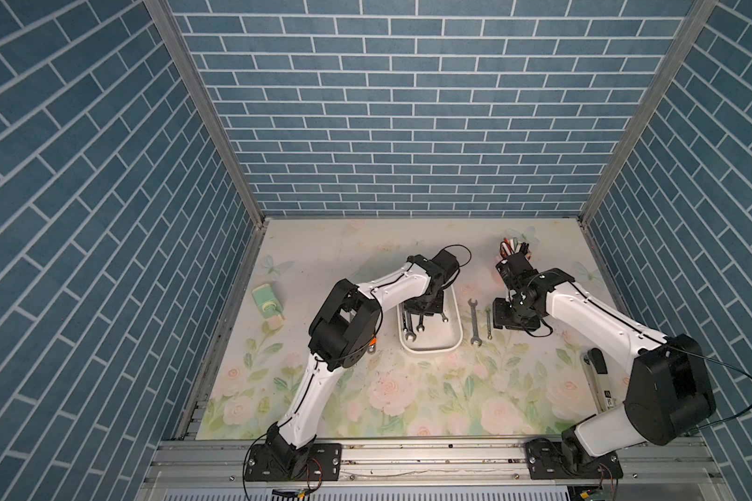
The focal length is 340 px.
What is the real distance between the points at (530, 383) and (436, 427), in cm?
26.2
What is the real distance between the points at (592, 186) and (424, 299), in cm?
76.6
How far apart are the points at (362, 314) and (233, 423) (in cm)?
51.5
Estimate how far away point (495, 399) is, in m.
0.845
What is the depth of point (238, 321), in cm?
97.7
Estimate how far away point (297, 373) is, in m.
0.880
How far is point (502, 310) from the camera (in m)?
0.792
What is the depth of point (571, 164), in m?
1.102
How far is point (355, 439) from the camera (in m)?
0.797
